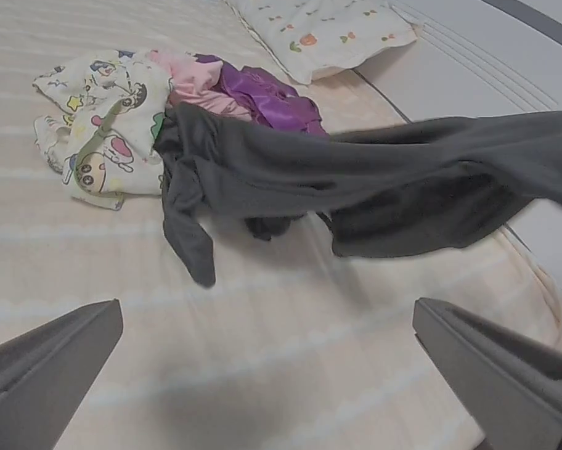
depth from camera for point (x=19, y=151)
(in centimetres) Roughly 29.9 centimetres from the viewpoint.
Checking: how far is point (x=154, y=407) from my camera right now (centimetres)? About 23.3 centimetres.
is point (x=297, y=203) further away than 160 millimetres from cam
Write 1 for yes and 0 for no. 1
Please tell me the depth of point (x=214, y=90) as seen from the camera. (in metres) Close to 0.455 metres.
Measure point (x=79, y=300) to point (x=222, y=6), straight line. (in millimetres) It comes to 1157 millimetres.
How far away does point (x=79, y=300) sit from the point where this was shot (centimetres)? 25.4 centimetres or so.
